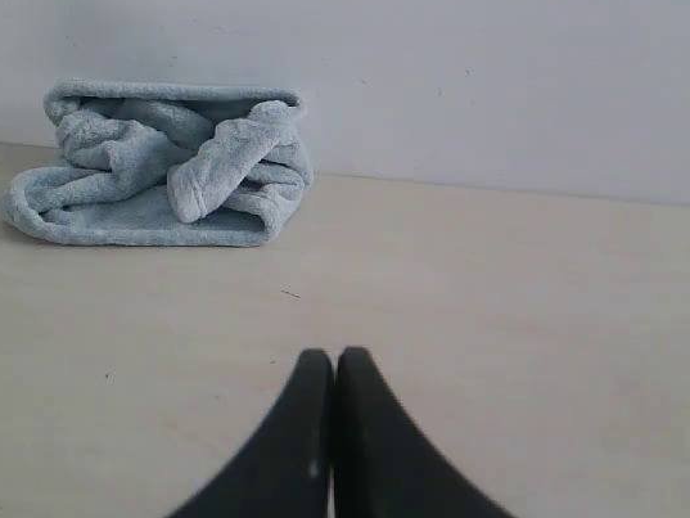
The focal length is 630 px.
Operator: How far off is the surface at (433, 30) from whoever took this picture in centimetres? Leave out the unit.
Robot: 59.2
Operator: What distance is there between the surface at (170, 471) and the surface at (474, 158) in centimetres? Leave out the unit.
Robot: 44.4
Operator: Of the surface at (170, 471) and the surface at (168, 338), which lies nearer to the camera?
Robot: surface at (170, 471)
